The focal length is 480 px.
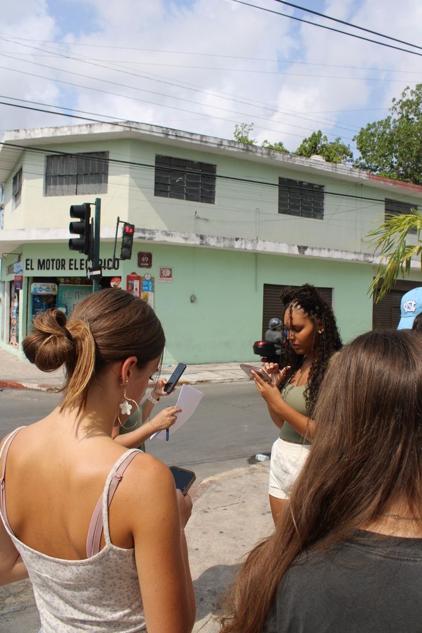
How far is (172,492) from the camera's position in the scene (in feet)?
3.58

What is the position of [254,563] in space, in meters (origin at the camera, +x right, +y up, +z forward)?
(0.09, -0.54, 1.05)

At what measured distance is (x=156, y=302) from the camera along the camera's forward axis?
13766 mm

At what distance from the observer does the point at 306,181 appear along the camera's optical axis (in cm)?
1631

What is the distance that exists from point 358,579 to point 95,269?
29.5 ft

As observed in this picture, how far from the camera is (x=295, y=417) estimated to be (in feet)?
7.80

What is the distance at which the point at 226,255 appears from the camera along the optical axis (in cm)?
1487

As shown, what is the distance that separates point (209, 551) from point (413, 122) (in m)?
26.1

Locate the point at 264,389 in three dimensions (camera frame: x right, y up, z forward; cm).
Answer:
(27, -37, 243)

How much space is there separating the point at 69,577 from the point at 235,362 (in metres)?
14.0

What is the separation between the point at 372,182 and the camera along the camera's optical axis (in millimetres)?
17141

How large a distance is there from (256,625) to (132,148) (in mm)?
13762

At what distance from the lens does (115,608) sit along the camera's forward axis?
1.19 meters

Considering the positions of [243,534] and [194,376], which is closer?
[243,534]

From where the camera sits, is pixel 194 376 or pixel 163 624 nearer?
pixel 163 624

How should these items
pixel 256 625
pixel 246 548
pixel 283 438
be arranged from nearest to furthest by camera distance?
pixel 256 625
pixel 283 438
pixel 246 548

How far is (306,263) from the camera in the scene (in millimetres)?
16359

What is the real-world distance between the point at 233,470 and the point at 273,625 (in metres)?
4.11

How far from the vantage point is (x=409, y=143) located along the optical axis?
23953mm

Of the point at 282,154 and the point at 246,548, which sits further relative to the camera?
the point at 282,154

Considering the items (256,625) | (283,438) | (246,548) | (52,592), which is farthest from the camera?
(246,548)

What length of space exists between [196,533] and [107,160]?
11614mm

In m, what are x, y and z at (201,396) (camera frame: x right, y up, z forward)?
(-0.04, -0.36, 2.20)
